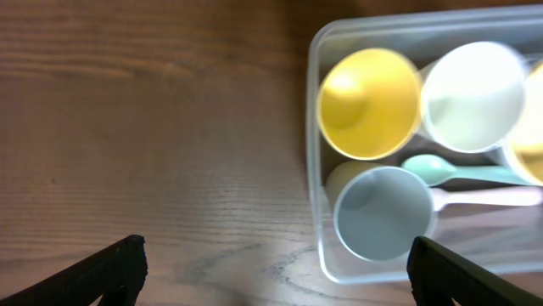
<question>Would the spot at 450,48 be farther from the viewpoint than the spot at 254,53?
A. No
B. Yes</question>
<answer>A.</answer>
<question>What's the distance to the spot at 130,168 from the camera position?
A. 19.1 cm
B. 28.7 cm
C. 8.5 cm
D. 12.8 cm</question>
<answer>B.</answer>
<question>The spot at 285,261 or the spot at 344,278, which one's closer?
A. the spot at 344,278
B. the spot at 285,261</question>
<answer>A.</answer>
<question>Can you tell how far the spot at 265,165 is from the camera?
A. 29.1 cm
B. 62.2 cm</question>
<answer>A.</answer>
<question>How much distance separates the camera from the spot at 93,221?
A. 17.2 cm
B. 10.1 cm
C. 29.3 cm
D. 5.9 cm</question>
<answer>C.</answer>
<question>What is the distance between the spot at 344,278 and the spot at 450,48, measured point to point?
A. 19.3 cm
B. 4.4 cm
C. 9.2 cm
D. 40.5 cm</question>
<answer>A.</answer>
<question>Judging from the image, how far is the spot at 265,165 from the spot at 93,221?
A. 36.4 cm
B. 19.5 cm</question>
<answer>B.</answer>
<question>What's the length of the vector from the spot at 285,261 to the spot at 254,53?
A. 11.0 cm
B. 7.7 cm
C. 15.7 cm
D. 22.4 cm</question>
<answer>D.</answer>
